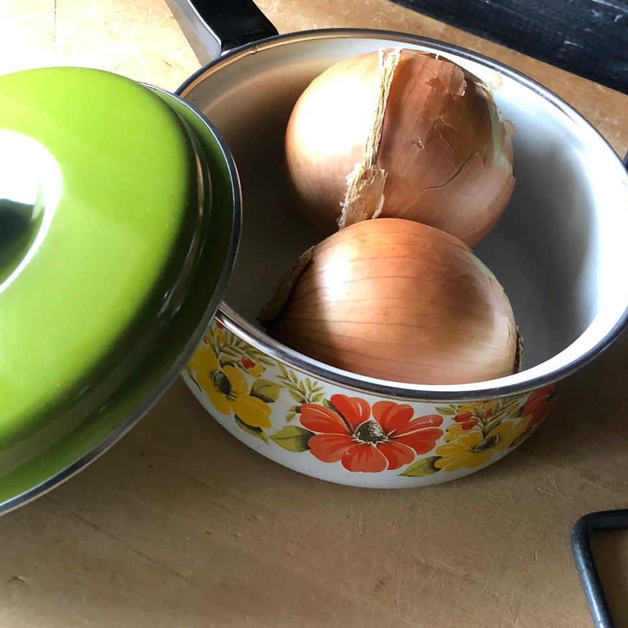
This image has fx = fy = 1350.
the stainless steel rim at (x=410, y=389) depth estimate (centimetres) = 42.9
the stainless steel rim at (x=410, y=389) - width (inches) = 5.5
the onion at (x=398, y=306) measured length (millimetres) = 83
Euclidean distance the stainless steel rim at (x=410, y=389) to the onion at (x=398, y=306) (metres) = 0.043
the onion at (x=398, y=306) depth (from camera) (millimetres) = 465
